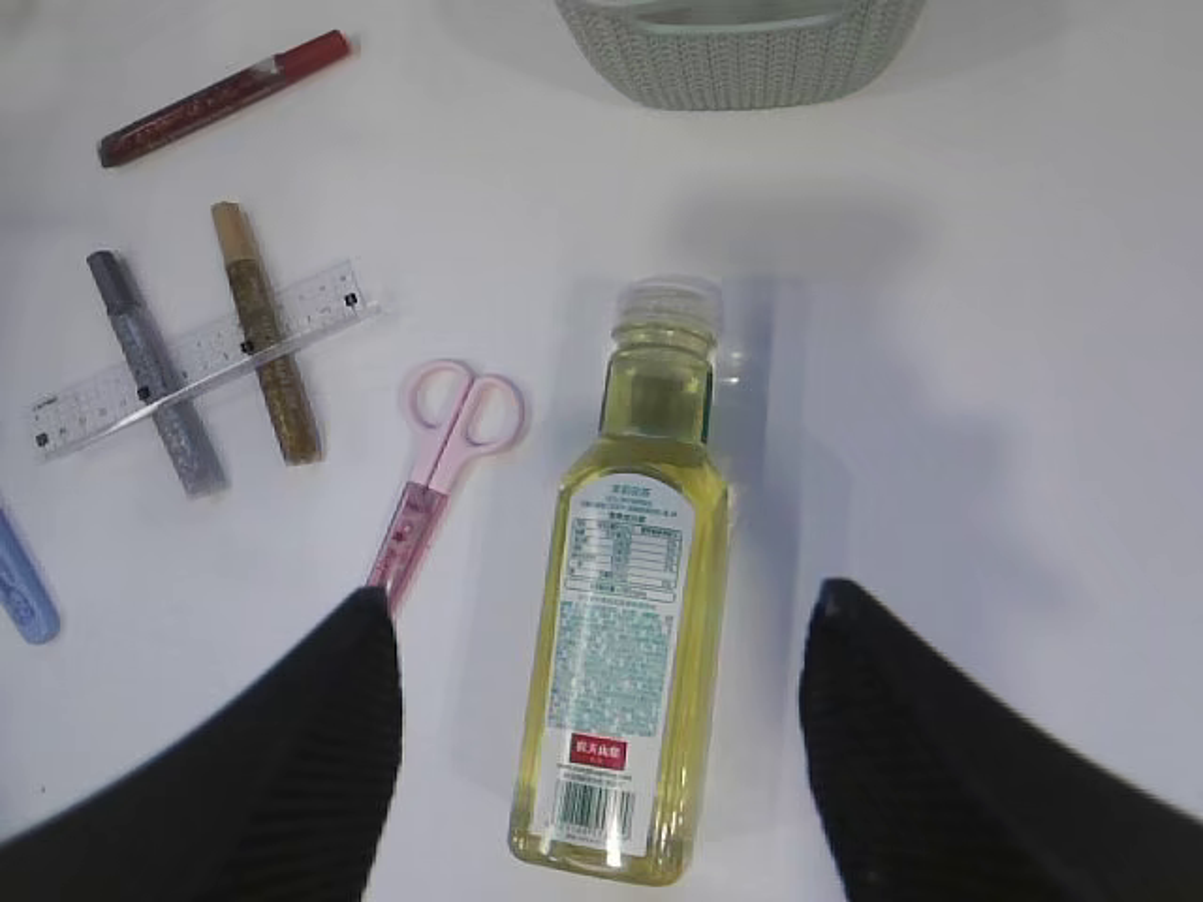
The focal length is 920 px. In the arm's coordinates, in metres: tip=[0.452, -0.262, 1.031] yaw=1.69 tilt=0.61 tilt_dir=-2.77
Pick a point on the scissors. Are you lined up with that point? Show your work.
Scissors: pixel (448, 442)
Going straight down, the gripper lands at: (681, 581)
Offset right in the picture ≈ -0.099 m
Offset up in the picture ≈ 0.055 m
Picture right, in the arm's axes = (cos(yaw), sin(yaw)) = (cos(1.69), sin(1.69)) = (-0.119, 0.993)
Picture up, in the arm's axes = (-sin(yaw), cos(yaw)) = (-0.993, -0.119)
Move = offset right × picture right + offset up × picture up = -0.099 × (-0.119, 0.993) + 0.055 × (-0.993, -0.119) = (-0.043, -0.105) m
New position = tip + move = (0.452, -0.262) + (-0.043, -0.105) = (0.409, -0.367) m
Length of the move = √((-0.043)² + (-0.105)²) = 0.113 m
Lined up (within 0.02 m)? 0.113 ≥ 0.02, so no
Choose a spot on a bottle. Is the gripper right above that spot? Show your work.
Bottle: pixel (608, 793)
Going straight down, the gripper lands at: (681, 581)
Offset right in the picture ≈ -0.024 m
Offset up in the picture ≈ -0.066 m
Picture right, in the arm's axes = (cos(yaw), sin(yaw)) = (cos(1.69), sin(1.69)) = (-0.119, 0.993)
Picture up, in the arm's axes = (-sin(yaw), cos(yaw)) = (-0.993, -0.119)
Move = offset right × picture right + offset up × picture up = -0.024 × (-0.119, 0.993) + (-0.066) × (-0.993, -0.119) = (0.068, -0.016) m
New position = tip + move = (0.452, -0.262) + (0.068, -0.016) = (0.520, -0.278) m
Length of the move = √(0.068² + (-0.016)²) = 0.070 m
Lined up (within 0.02 m)? 0.070 ≥ 0.02, so no
